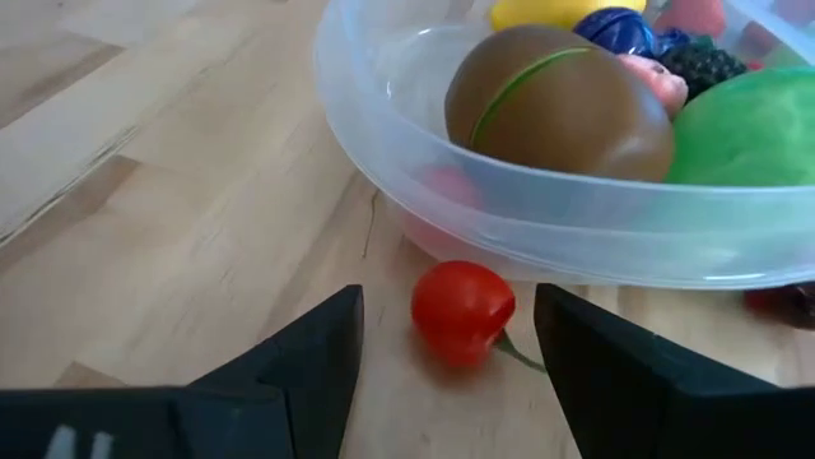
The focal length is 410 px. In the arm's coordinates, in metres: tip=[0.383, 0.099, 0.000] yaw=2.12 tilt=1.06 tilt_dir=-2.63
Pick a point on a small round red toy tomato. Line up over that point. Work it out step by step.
Small round red toy tomato: at (464, 310)
Where the gripper would land: (455, 300)
Gap right in the picture ≈ 0.000 m
Gap up in the picture ≈ -0.007 m
Picture right, in the arm's axes = (cos(yaw), sin(yaw)) = (cos(2.12), sin(2.12)) = (-0.522, 0.853)
Picture up, in the arm's axes = (-sin(yaw), cos(yaw)) = (-0.853, -0.522)
Move = gap right × picture right + gap up × picture up = 0.000 × (-0.522, 0.853) + (-0.007) × (-0.853, -0.522) = (0.006, 0.004) m
Goal = tip + move = (0.383, 0.099) + (0.006, 0.004) = (0.389, 0.103) m
Distance to move = √(0.006² + 0.004²) = 0.007 m
Lined up before the move (within 0.02 m)? 0.007 < 0.02, so yes
